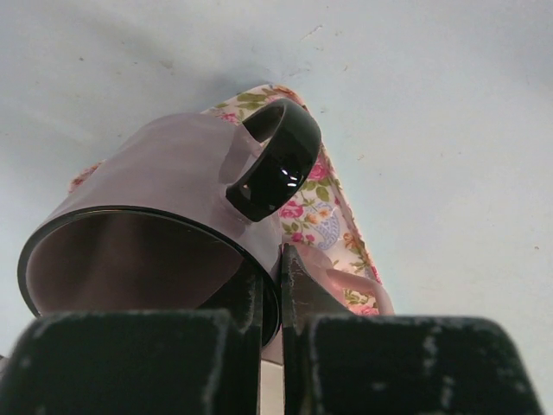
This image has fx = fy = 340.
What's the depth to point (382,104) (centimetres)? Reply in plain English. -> Seen from the camera, point (382,104) lies at a depth of 19.5 cm.
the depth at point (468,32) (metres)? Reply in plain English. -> The distance from the camera to point (468,32) is 0.168 m.
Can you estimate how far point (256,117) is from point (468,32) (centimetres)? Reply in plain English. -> Going straight from point (468,32) to point (256,117) covers 12.1 cm.
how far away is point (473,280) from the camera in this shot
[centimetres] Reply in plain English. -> In this image, the depth of point (473,280) is roughly 24.2 cm.
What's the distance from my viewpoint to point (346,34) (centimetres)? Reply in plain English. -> Measured from the camera, point (346,34) is 18.1 cm away.
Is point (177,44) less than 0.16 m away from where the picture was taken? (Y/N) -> N.
